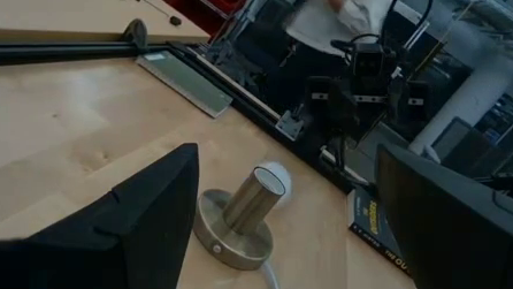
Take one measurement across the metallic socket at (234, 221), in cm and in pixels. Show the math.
Physical size ≈ 8.1 cm
Opposite edges: (226, 262), (244, 179)
Apparent size = √((244 - 226)² + (262 - 179)²) = 85 px
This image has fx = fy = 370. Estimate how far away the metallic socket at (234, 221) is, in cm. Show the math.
Distance = focal length · physical size / apparent size = 370 · 8.1 / 85 = 35.3 cm
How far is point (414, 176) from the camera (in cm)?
8.5
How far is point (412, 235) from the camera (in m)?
0.086
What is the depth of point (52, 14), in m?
0.573
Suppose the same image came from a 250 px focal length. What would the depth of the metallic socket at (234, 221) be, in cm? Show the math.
Distance = focal length · physical size / apparent size = 250 · 8.1 / 85 = 23.8 cm
